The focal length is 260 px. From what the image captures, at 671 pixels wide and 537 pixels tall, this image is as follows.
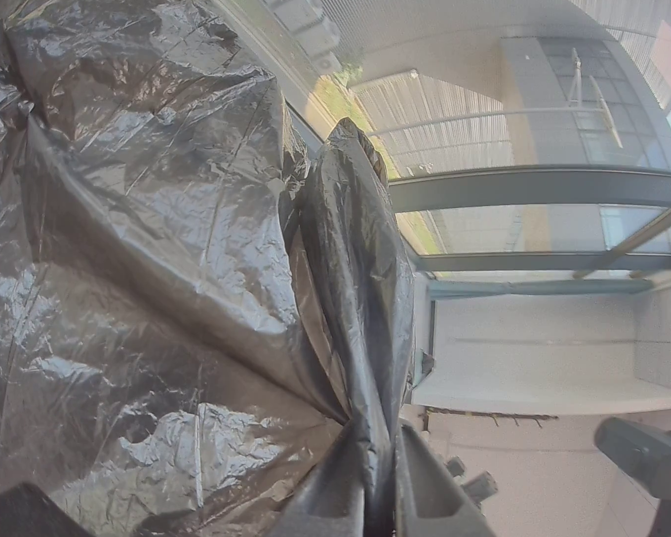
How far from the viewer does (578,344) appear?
188.3 centimetres

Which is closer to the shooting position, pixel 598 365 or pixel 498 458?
pixel 598 365

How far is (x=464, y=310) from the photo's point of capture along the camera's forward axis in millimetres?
2619

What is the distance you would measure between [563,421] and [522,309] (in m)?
1.73

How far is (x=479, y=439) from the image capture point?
2566mm

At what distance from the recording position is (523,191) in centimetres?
90.4

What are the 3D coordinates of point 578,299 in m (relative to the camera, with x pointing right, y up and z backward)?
(2.682, -0.296, -2.038)

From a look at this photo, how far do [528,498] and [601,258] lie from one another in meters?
3.12

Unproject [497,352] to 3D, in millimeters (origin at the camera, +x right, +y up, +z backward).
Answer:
(1712, -892, -2276)

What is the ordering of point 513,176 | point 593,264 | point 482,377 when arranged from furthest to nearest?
point 482,377
point 593,264
point 513,176

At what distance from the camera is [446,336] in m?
2.60

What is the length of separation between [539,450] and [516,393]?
127.5cm

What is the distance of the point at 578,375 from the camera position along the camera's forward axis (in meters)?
1.76

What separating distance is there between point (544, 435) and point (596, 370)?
1.20m

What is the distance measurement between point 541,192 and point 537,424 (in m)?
3.20

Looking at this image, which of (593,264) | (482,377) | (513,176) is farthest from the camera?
(482,377)

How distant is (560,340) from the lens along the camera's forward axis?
6.563 feet

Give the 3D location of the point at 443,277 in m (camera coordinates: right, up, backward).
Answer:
(1.154, -0.087, -2.580)

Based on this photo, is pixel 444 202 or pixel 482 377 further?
pixel 482 377

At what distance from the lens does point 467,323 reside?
254.6 centimetres

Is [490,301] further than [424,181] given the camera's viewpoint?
Yes

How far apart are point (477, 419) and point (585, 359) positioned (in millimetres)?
1590

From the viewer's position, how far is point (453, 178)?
3.486 ft
